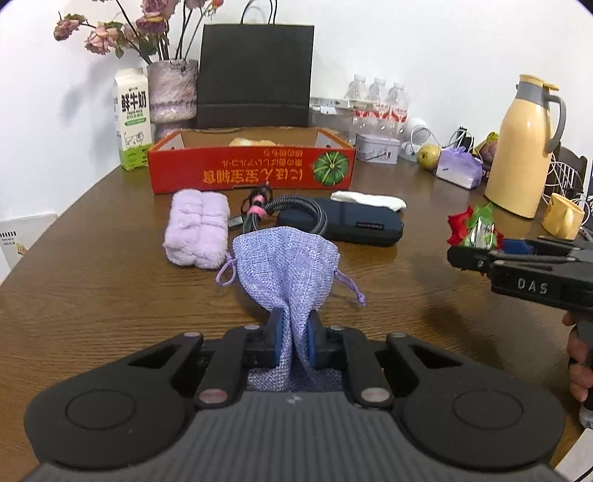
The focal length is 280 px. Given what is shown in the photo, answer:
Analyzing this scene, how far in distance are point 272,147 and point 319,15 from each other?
19.76 inches

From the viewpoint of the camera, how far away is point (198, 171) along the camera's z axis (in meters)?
0.389

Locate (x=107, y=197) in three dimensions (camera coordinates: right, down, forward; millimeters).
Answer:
(-320, -84, 388)

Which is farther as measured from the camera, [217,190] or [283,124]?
[283,124]

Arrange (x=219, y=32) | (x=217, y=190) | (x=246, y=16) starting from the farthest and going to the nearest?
1. (x=246, y=16)
2. (x=219, y=32)
3. (x=217, y=190)

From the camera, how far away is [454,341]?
0.184 meters

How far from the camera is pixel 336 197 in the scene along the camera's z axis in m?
0.385

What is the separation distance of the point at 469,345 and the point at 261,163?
14.01 inches

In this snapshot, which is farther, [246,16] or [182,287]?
[246,16]

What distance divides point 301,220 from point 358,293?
0.109m

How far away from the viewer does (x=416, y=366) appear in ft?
0.225

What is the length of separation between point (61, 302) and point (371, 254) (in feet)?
1.037

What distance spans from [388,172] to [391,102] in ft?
0.894

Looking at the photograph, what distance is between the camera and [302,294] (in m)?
0.153

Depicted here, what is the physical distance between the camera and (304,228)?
0.957 ft

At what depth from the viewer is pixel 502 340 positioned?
18.1 cm

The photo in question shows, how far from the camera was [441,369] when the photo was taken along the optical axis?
2.53 inches

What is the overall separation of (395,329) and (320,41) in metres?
0.722

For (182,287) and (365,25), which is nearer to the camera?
(182,287)

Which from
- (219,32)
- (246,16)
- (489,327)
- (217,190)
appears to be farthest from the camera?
(246,16)

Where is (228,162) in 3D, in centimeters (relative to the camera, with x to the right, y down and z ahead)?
(-9.9, -12.5, 39.0)

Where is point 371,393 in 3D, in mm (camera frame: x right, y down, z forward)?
(19, 36, 59)

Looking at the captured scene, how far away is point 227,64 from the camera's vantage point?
50.0 cm
